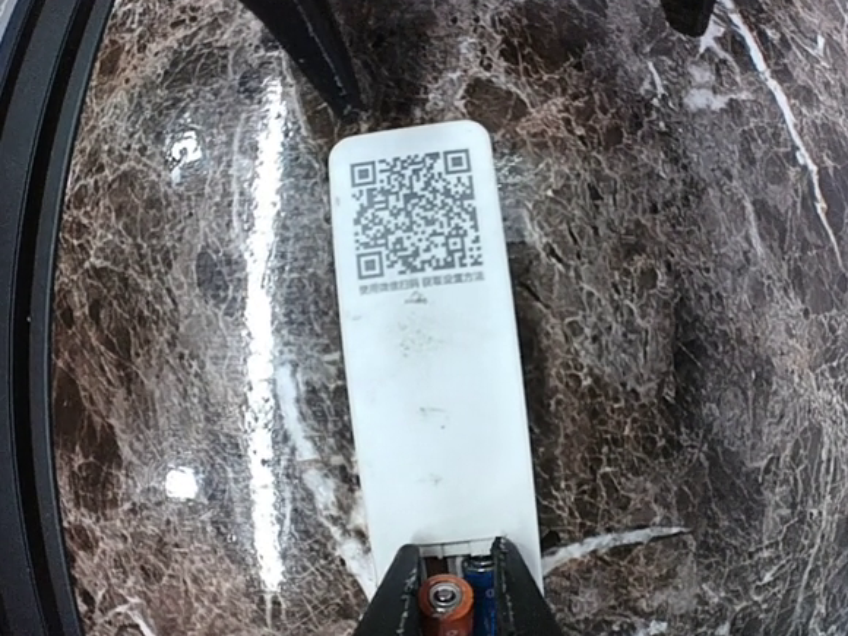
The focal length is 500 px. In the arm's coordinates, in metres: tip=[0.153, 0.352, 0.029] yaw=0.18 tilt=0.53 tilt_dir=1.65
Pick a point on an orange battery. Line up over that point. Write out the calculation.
Orange battery: at (446, 597)
Spot straight below the gripper: (455, 564)
Offset right in the image: about -0.002 m
Offset up in the image: about -0.002 m
Image right, in the arm's axes = (cos(yaw), sin(yaw)) = (cos(0.18), sin(0.18)) = (0.984, 0.179)
Image up, in the arm's axes = (-sin(yaw), cos(yaw)) = (-0.179, 0.984)
Move = offset right * image right + offset up * image up = -0.002 * (0.984, 0.179) + (-0.002) * (-0.179, 0.984) = (-0.002, -0.002) m
Target = tip + move = (0.153, 0.352) + (-0.002, -0.002) = (0.151, 0.350) m
Length of the move = sqrt((-0.002)^2 + (-0.002)^2) = 0.003 m
Lined up to begin with (within 0.02 m)? 0.003 < 0.02, so yes
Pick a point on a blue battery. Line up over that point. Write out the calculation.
Blue battery: at (475, 568)
Spot straight below the gripper: (455, 564)
Offset right in the image: about 0.004 m
Offset up in the image: about -0.001 m
Image right, in the arm's axes = (cos(yaw), sin(yaw)) = (cos(0.18), sin(0.18)) = (0.984, 0.179)
Image up, in the arm's axes = (-sin(yaw), cos(yaw)) = (-0.179, 0.984)
Move = offset right * image right + offset up * image up = 0.004 * (0.984, 0.179) + (-0.001) * (-0.179, 0.984) = (0.004, 0.000) m
Target = tip + move = (0.153, 0.352) + (0.004, 0.000) = (0.157, 0.352) m
Length of the move = sqrt(0.004^2 + 0.000^2) = 0.004 m
Lined up to begin with (within 0.02 m)? 0.004 < 0.02, so yes
